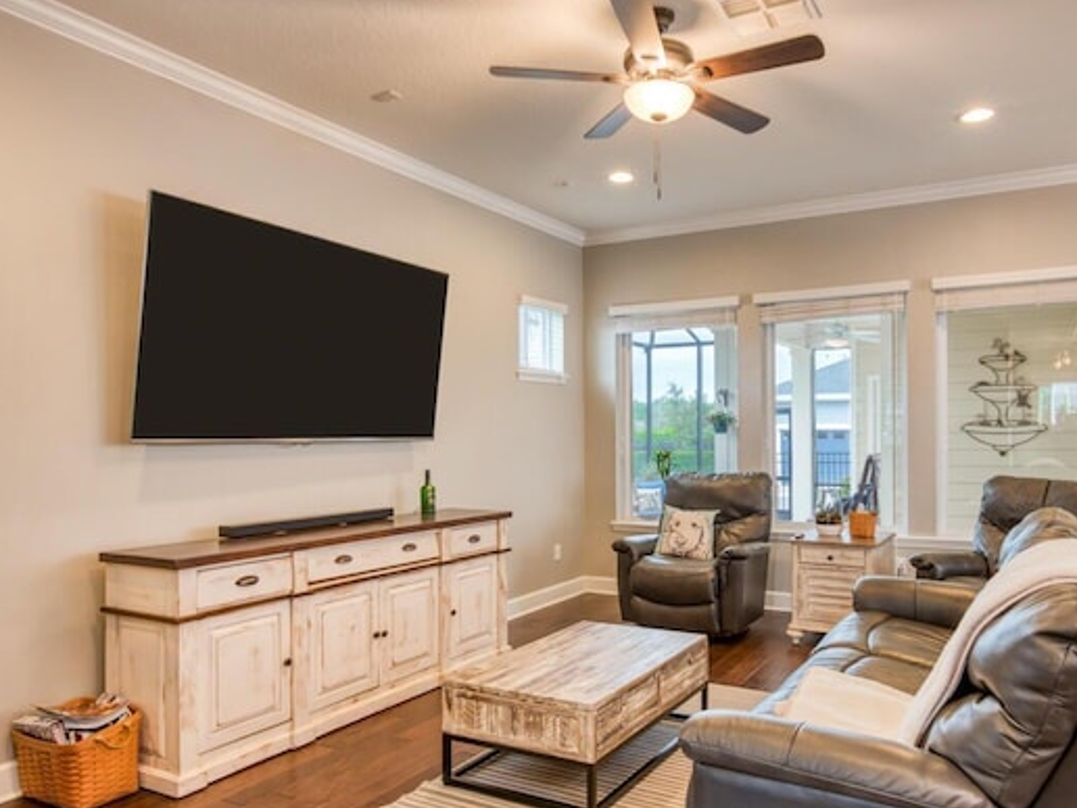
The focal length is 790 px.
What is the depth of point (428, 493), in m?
4.434
